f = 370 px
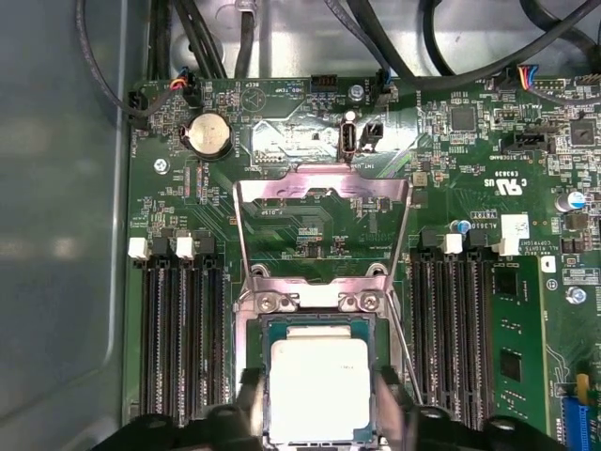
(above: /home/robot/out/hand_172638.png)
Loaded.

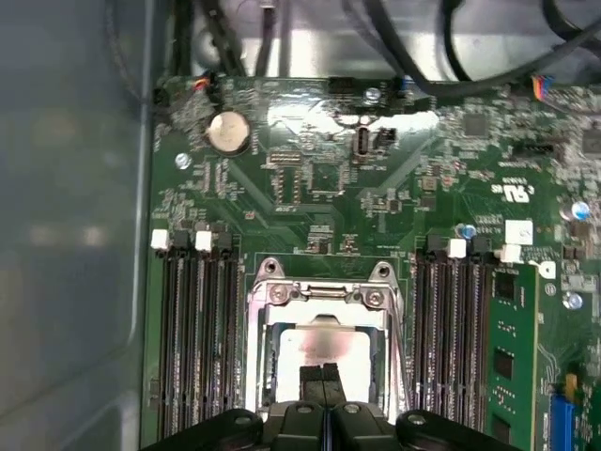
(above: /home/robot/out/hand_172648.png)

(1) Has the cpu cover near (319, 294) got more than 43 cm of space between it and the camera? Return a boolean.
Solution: false
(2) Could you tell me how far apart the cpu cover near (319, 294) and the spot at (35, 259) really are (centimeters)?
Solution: 11.5
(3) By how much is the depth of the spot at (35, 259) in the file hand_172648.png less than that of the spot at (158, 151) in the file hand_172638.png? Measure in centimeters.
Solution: 6.6
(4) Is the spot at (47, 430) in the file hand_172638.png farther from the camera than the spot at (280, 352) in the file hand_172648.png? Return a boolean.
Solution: false
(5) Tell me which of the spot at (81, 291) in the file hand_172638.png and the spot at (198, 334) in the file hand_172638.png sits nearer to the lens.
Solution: spot at (81, 291) in the file hand_172638.png
